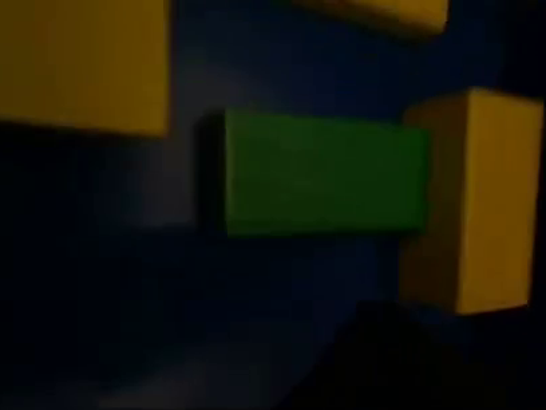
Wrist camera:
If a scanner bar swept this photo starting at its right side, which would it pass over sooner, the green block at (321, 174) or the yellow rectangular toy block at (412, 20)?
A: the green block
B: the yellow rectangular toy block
B
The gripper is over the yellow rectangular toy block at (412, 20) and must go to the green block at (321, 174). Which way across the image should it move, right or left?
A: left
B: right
A
